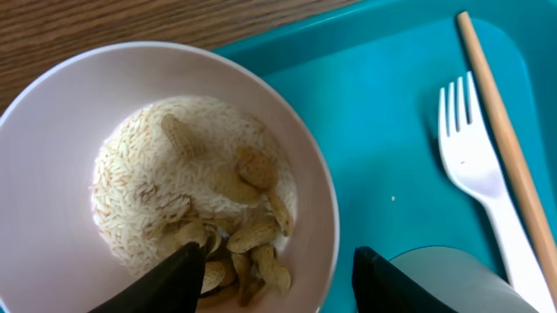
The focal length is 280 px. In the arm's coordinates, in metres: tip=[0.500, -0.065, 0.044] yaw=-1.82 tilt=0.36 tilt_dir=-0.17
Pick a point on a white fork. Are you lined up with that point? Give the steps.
White fork: at (471, 163)
Spot straight below the gripper: (278, 231)
Gap right in the picture ≈ 0.087 m
Gap up in the picture ≈ 0.028 m
Picture right, in the arm's axes = (cos(yaw), sin(yaw)) = (cos(-1.82), sin(-1.82)) = (-0.247, -0.969)
Picture up, in the arm's axes = (-sin(yaw), cos(yaw)) = (0.969, -0.247)
Move = gap right × picture right + gap up × picture up = 0.087 × (-0.247, -0.969) + 0.028 × (0.969, -0.247) = (0.006, -0.091) m
New position = tip + move = (0.500, -0.065) + (0.006, -0.091) = (0.506, -0.156) m
Distance to move = √(0.006² + (-0.091)²) = 0.091 m
Lined up (within 0.02 m)? 0.091 ≥ 0.02, so no
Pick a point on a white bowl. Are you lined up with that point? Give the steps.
White bowl: at (63, 274)
Spot straight below the gripper: (278, 231)
Gap right in the picture ≈ -0.082 m
Gap up in the picture ≈ -0.014 m
Picture right, in the arm's axes = (cos(yaw), sin(yaw)) = (cos(-1.82), sin(-1.82)) = (-0.247, -0.969)
Picture up, in the arm's axes = (-sin(yaw), cos(yaw)) = (0.969, -0.247)
Move = gap right × picture right + gap up × picture up = -0.082 × (-0.247, -0.969) + (-0.014) × (0.969, -0.247) = (0.007, 0.083) m
New position = tip + move = (0.500, -0.065) + (0.007, 0.083) = (0.507, 0.018) m
Distance to move = √(0.007² + 0.083²) = 0.083 m
Lined up (within 0.02 m)? 0.083 ≥ 0.02, so no
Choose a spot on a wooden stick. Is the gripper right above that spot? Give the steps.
Wooden stick: at (506, 136)
Spot straight below the gripper: (278, 231)
Gap right in the picture ≈ 0.101 m
Gap up in the picture ≈ 0.041 m
Picture right, in the arm's axes = (cos(yaw), sin(yaw)) = (cos(-1.82), sin(-1.82)) = (-0.247, -0.969)
Picture up, in the arm's axes = (-sin(yaw), cos(yaw)) = (0.969, -0.247)
Move = gap right × picture right + gap up × picture up = 0.101 × (-0.247, -0.969) + 0.041 × (0.969, -0.247) = (0.015, -0.108) m
New position = tip + move = (0.500, -0.065) + (0.015, -0.108) = (0.515, -0.173) m
Distance to move = √(0.015² + (-0.108)²) = 0.109 m
Lined up (within 0.02 m)? 0.109 ≥ 0.02, so no
